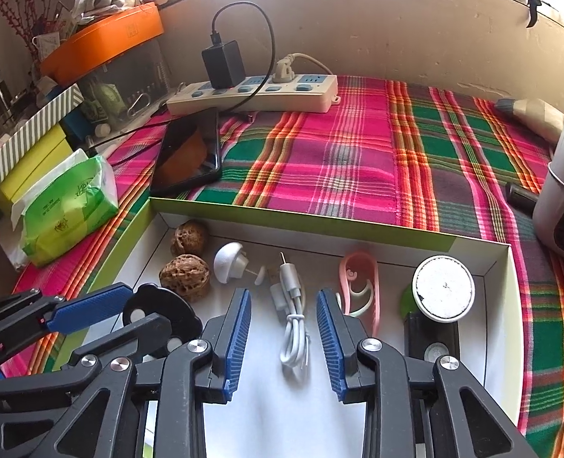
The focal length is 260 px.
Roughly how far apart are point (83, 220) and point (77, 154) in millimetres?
66

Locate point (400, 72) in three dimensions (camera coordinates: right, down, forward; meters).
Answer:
(0.194, -0.256, 0.341)

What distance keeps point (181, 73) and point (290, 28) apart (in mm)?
248

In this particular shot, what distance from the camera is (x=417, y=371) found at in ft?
0.221

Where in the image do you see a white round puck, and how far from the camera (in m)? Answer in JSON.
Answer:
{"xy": [444, 288], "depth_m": 0.102}

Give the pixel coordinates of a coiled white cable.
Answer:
[294, 328]

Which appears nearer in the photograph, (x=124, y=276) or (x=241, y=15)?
(x=124, y=276)

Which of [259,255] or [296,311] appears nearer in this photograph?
[296,311]

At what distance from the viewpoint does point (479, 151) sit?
209 millimetres

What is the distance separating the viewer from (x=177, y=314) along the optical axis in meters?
0.129

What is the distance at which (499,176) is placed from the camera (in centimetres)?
18.2

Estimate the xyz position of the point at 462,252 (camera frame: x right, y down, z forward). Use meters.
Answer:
(0.100, 0.013, 0.120)

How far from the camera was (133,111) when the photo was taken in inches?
15.87

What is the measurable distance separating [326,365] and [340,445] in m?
0.045

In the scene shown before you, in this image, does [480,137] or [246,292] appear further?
[480,137]

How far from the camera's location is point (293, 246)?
0.162m

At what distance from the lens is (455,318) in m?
0.093

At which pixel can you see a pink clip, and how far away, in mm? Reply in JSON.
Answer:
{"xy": [362, 281], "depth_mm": 131}

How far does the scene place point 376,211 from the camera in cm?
17.7
